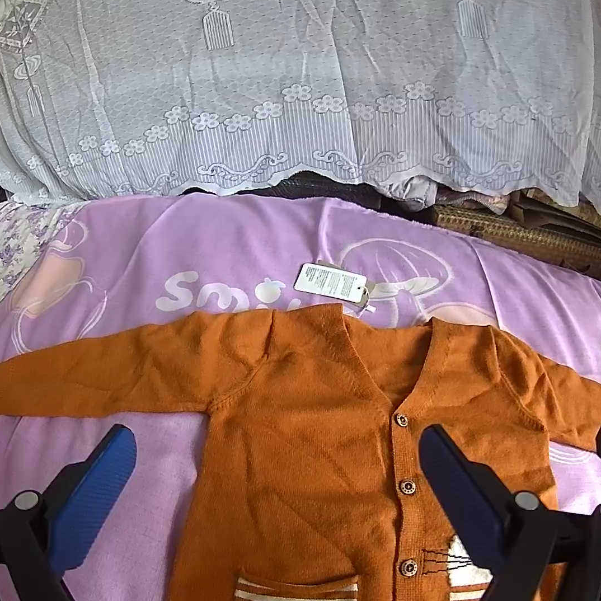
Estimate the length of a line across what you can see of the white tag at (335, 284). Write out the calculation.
Real size ~ 9.5 cm
Endpoints: (298, 273), (369, 295)
Size in pixels = sqrt((369 - 298)**2 + (295 - 273)**2) = 74 px
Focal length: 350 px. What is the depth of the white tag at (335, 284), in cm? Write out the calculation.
Depth = focal length * real size / size in pixels = 350 * 9.5 / 74 = 44.9 cm
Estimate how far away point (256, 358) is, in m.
0.334
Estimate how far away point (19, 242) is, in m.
0.561
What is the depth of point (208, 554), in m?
0.200
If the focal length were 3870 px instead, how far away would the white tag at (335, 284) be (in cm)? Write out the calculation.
Depth = focal length * real size / size in pixels = 3870 * 9.5 / 74 = 496.8 cm
